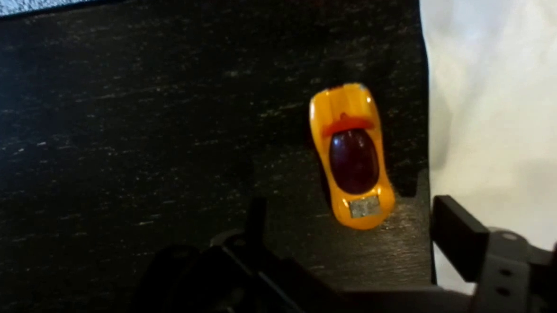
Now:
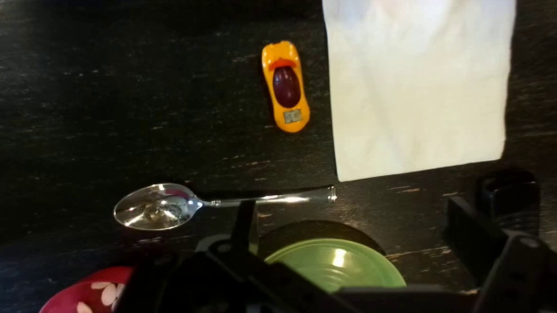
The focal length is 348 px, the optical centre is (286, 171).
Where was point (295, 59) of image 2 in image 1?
[370, 114]
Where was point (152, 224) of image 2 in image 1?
out of view
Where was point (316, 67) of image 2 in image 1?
[405, 119]
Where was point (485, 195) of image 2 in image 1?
out of view
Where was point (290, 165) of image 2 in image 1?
[357, 272]
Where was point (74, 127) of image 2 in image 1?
[22, 227]
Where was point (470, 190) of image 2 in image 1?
out of view
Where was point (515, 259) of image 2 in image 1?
on the gripper
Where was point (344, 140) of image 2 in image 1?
hidden
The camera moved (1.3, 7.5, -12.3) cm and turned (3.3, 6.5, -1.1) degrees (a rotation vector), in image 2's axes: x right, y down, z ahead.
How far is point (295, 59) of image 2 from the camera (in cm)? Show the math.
In image 1: (370, 114)
Lens distortion: small
Without the rotation = (370, 114) rotated by (-3.3, -6.5, 1.1) degrees = (330, 137)
Shift in y = 137 - 59 = 78 px
Pixels from centre = 137 - 171 = -34 px
Depth = (focal length × move down - pixels from centre × move ahead) / shift = (348 × 7.5 - (-34) × (-12.3)) / 78 = (2610 - 418.2) / 78 = 2191.8 / 78 = 28.1 cm
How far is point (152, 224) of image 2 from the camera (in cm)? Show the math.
In image 1: out of view, so can't triangulate
Estimated depth ≈ 31.2 cm
